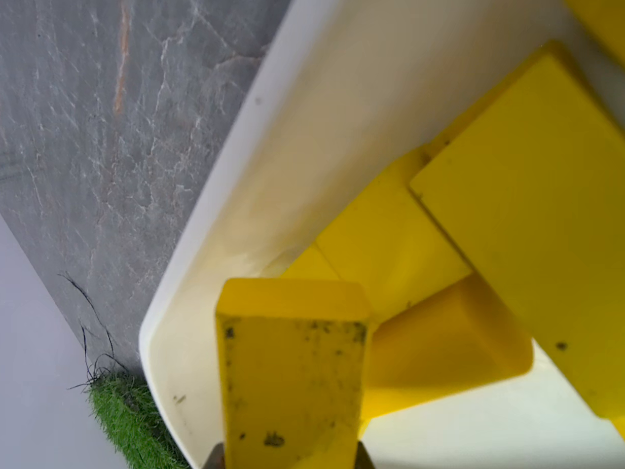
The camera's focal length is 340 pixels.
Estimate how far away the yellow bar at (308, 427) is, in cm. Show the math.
Actual span ~ 2.8 cm
Edge pixels: (223, 427), (358, 427)
Span in the image = 358 - 223 = 135 px
Depth = focal length * actual span / span in the image = 340 * 2.8 / 135 = 7.1 cm
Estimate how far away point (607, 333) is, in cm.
6.3
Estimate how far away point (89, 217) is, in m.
0.280
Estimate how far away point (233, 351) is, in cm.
6.4
